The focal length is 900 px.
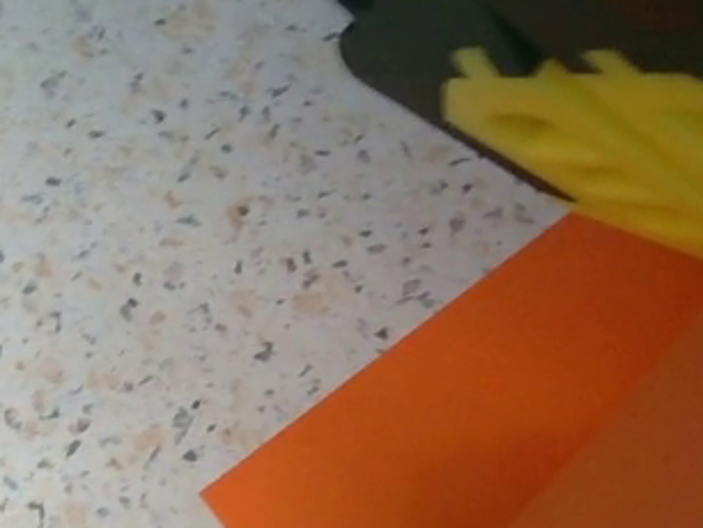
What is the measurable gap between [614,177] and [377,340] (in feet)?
0.225

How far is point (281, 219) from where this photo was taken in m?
0.163

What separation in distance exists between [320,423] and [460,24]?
0.091m

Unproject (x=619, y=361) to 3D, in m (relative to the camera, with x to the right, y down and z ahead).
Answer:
(0.046, 0.017, 0.150)

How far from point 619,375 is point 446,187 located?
0.046m

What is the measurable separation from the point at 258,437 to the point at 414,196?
0.051 m

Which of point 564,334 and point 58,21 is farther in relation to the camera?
point 58,21

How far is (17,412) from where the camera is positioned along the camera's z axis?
153 mm

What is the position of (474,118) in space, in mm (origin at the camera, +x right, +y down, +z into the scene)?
(12, -14, 88)

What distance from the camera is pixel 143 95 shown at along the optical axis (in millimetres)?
170

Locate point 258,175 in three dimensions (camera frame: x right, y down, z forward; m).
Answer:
(-0.016, -0.015, 0.165)

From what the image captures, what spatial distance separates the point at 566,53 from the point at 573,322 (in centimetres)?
9.3

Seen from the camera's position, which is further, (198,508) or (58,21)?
(58,21)

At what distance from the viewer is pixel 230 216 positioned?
163 mm

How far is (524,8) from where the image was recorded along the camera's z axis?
6.3 cm

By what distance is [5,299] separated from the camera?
0.521 feet

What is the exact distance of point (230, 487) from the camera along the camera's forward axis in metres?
0.148

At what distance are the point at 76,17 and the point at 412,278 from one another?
7.7 cm

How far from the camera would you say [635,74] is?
0.064m

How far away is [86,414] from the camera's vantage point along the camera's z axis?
0.153 meters
